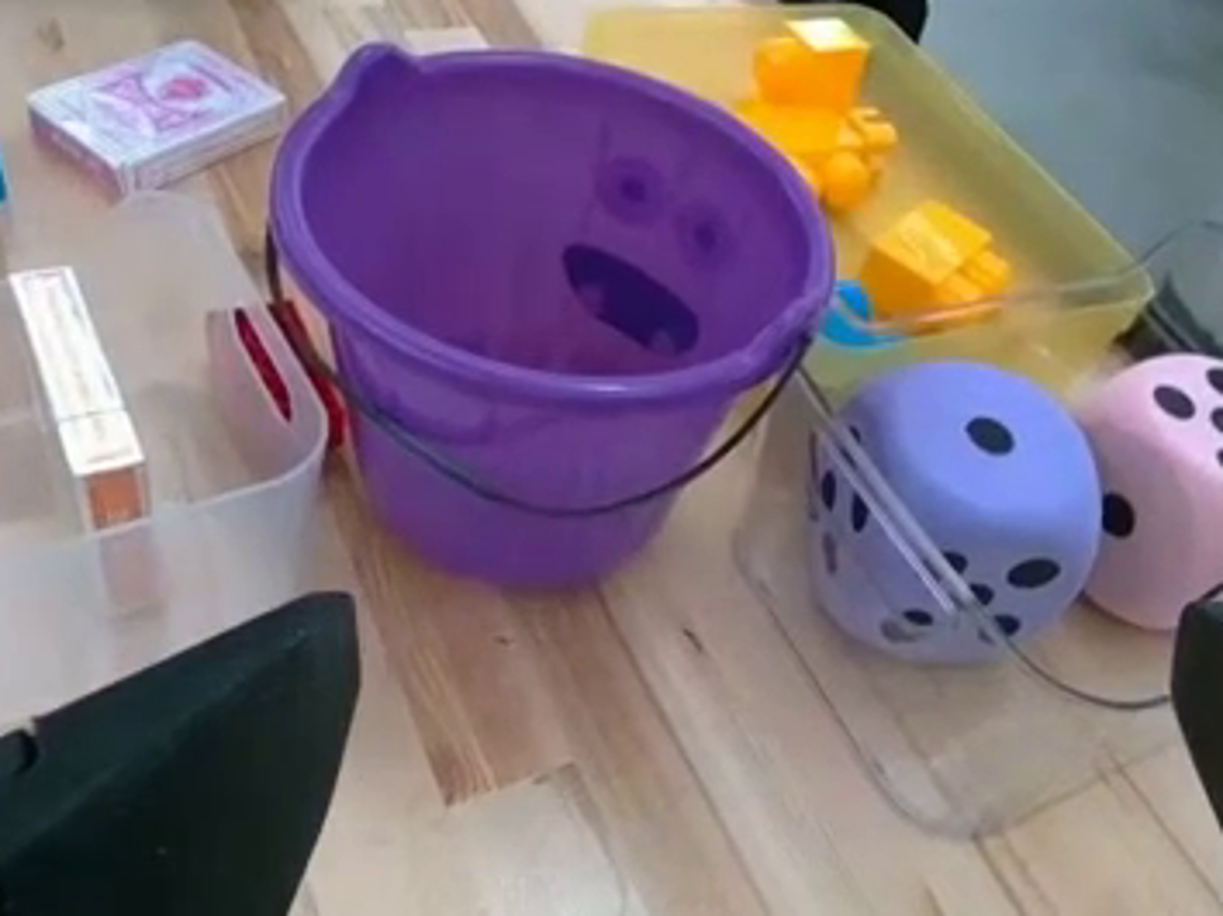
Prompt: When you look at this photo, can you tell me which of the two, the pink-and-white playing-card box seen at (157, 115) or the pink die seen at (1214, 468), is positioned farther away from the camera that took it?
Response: pink-and-white playing-card box

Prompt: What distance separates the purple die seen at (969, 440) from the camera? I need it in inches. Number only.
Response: 14.8

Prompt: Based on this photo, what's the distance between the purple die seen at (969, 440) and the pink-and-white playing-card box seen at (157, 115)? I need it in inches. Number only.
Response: 15.3

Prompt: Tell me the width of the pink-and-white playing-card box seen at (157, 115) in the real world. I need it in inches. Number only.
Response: 3.8

